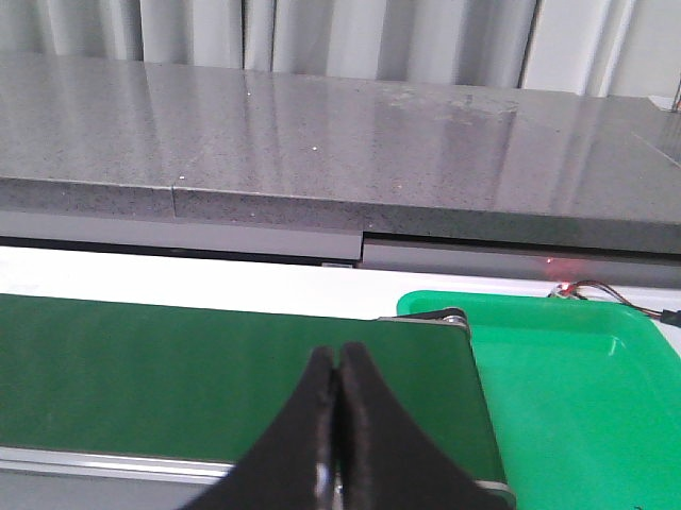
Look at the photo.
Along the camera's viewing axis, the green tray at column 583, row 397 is 19.0 in out.
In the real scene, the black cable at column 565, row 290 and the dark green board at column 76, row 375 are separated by 20.5 in, point to point.
